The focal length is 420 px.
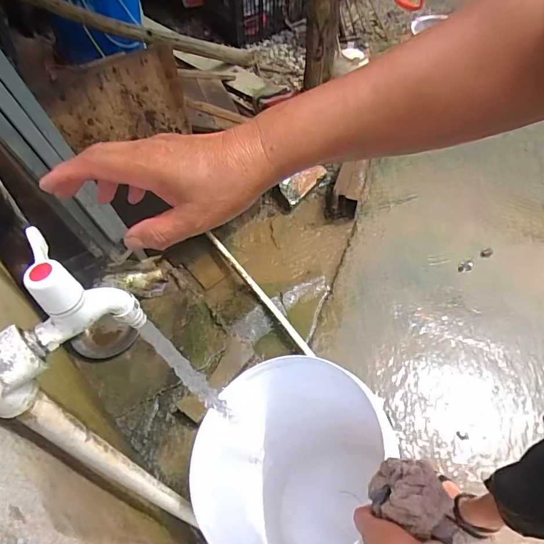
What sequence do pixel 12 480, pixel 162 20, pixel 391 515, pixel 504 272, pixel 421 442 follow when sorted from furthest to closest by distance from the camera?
pixel 162 20 → pixel 504 272 → pixel 421 442 → pixel 391 515 → pixel 12 480

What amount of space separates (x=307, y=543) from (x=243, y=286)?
76.6 centimetres

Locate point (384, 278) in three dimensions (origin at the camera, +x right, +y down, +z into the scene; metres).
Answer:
(0.370, 0.020, 1.394)

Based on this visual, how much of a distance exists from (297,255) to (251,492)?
2.779 ft

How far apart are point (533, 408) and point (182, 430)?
0.950 metres

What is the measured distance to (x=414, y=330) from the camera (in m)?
1.309

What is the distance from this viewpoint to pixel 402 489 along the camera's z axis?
0.432m

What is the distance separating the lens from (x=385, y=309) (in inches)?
52.72

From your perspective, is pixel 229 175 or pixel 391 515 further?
pixel 391 515

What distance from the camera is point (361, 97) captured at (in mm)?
288

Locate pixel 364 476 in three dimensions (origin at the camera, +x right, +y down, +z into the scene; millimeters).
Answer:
(174, 384, 798)

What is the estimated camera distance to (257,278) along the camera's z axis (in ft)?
4.525

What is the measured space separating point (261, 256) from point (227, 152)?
1.119 m

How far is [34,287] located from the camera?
0.871 ft

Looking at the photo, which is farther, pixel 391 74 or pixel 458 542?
pixel 458 542

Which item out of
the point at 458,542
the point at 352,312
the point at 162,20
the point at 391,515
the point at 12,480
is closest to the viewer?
the point at 12,480

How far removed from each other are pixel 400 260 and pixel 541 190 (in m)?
0.647

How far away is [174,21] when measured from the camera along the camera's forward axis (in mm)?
1800

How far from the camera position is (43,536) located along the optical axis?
245 mm

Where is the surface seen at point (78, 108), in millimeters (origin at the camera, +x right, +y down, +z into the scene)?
(-397, -335, 871)

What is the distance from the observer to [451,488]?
1.067 metres

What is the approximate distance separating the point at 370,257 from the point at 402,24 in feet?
4.038

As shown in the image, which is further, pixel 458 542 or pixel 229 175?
pixel 458 542
